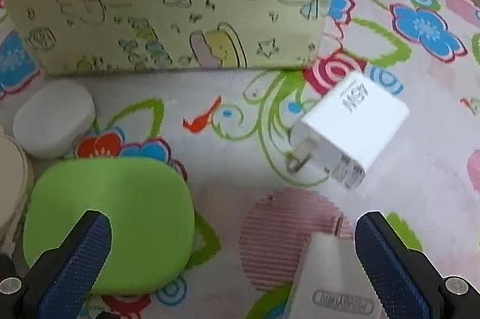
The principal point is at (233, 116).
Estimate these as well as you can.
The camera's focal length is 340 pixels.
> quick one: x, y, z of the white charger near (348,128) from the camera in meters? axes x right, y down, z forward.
(0.060, 0.002, 0.168)
